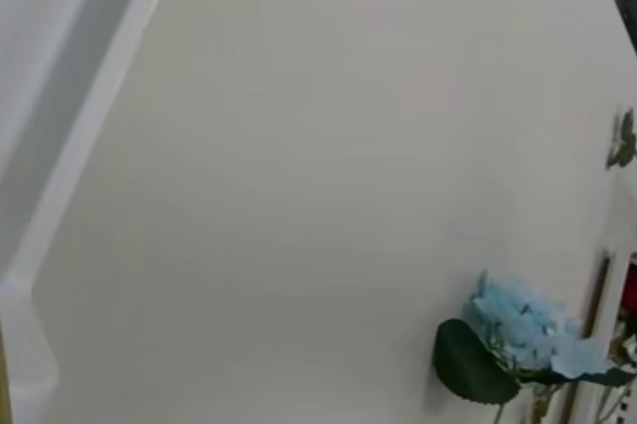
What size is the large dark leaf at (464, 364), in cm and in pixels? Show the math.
Real size ≈ 8.1 cm
Edges: (437, 333), (498, 404)
Size in the image = √((498 − 437)² + (404 − 333)²) = 94 px
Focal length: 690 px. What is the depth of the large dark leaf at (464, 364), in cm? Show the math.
Depth = focal length × real size / size in the image = 690 × 8.1 / 94 = 59.5 cm
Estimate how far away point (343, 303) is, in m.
0.51
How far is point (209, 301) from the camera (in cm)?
39.8
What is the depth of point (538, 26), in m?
0.73
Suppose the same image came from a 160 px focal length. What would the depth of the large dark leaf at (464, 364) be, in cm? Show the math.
Depth = focal length × real size / size in the image = 160 × 8.1 / 94 = 13.8 cm
